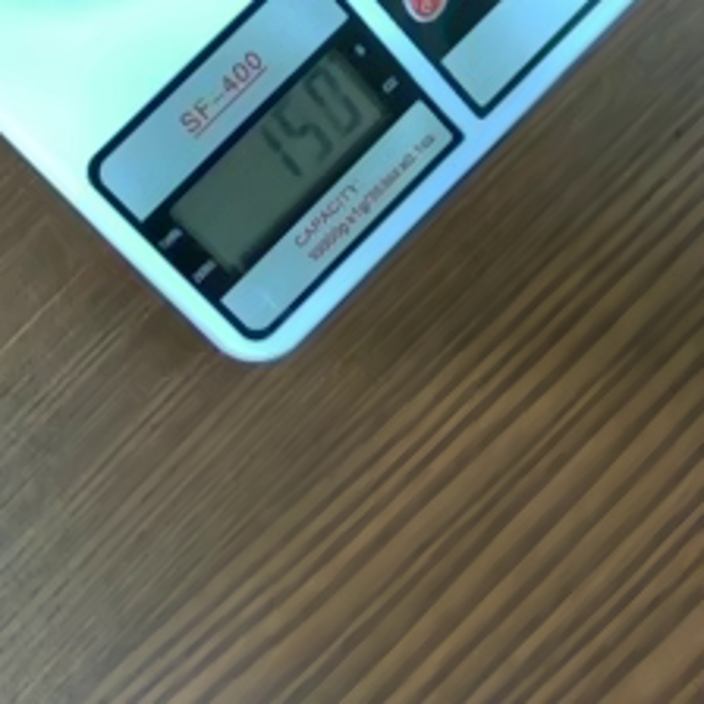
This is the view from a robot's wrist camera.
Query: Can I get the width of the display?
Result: Approximately 2.0 centimeters.
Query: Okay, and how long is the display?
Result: Approximately 5.2 centimeters.
